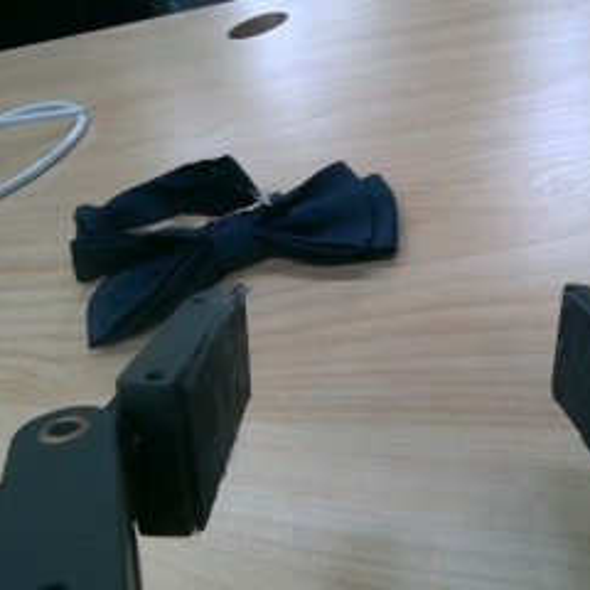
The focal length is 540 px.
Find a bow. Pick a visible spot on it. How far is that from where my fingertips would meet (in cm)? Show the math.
Where the fingertips would meet: pixel (402, 325), depth ≈ 11.2 cm
Bow: pixel (328, 224), depth ≈ 19.2 cm
Forward = object depth - fingertip depth = 19.2 - 11.2 = 8.0 cm
Right of the fingertips ≈ -2.0 cm
Down from the fingertips ≈ -3.1 cm
Distance = √(forward² + right² + down²) = √(8.0² + (-2.0)² + (-3.1)²) = 8.8 cm
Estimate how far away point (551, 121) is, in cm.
22.3
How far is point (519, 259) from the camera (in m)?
0.17
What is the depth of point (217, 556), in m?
0.13
